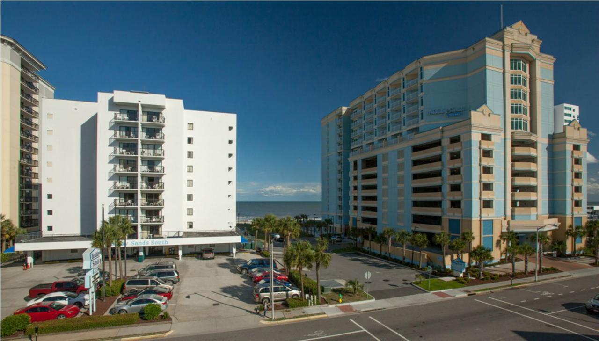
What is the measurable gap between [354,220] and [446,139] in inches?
1324

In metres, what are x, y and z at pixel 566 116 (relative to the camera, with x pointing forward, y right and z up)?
(67.38, 61.07, 12.42)

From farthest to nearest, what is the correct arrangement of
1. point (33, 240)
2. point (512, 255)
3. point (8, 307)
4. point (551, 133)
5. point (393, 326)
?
point (551, 133) → point (33, 240) → point (512, 255) → point (8, 307) → point (393, 326)

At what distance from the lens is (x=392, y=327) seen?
23734 millimetres

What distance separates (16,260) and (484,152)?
79228mm

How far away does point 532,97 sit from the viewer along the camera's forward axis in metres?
53.8

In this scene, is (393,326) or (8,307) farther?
(8,307)

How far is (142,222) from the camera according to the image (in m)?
51.1

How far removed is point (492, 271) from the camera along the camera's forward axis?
41.9 metres

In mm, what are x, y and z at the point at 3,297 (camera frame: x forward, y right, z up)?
(31406, -31513, -13573)

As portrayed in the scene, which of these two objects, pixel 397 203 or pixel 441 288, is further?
pixel 397 203

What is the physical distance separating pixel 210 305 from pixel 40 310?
13.9m

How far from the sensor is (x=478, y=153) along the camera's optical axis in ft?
150

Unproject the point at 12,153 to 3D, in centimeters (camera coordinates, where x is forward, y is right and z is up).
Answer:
(5791, -5635, 331)

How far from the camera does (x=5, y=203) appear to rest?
55.5 metres

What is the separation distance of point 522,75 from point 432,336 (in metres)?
51.6

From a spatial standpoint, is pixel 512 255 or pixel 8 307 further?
pixel 512 255

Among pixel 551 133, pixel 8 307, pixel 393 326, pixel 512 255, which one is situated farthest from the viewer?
pixel 551 133

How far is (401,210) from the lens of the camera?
57625 millimetres

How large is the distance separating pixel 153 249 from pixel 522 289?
182 feet

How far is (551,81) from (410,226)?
124 feet

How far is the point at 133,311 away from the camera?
26234 millimetres

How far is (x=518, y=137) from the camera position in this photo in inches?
1988
